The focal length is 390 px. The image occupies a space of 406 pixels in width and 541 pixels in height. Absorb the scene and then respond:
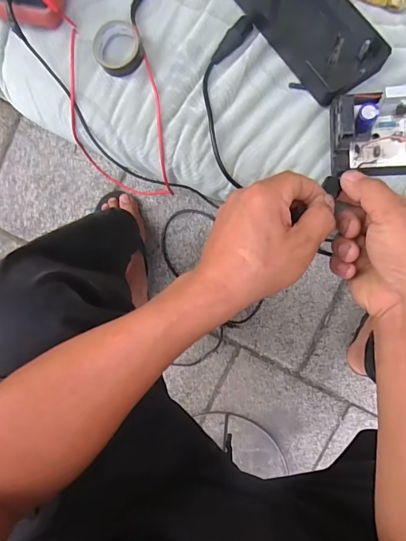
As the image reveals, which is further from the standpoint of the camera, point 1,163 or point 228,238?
point 1,163

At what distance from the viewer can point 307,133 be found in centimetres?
40.7

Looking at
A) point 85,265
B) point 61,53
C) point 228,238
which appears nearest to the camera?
point 228,238

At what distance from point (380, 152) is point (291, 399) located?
56.9 cm

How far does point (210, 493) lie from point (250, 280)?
0.221 metres

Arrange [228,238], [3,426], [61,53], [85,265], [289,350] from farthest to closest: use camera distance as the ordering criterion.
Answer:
1. [289,350]
2. [85,265]
3. [61,53]
4. [228,238]
5. [3,426]

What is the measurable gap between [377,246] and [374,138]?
128 mm

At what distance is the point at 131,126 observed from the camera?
420 millimetres

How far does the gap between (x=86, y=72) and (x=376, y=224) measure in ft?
1.085

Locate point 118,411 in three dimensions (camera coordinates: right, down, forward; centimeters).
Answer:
(-6.3, 10.5, 29.3)

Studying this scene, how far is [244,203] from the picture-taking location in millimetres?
311

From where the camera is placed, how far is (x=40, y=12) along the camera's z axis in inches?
15.63

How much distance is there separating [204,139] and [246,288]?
192mm

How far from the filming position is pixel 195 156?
41.9cm

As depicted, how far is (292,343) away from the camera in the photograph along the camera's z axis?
80.1 cm

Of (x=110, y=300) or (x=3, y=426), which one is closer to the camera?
(x=3, y=426)

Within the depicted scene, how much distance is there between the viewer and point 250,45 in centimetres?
40.9

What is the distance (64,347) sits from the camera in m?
0.296

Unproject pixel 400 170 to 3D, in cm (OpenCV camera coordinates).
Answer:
(19.2, -9.7, 38.1)

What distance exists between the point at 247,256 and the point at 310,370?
57.4 cm

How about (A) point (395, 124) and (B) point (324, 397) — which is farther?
(B) point (324, 397)

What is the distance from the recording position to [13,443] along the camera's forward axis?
25.3 centimetres

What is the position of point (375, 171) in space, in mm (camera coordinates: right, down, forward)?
(171, -98, 389)
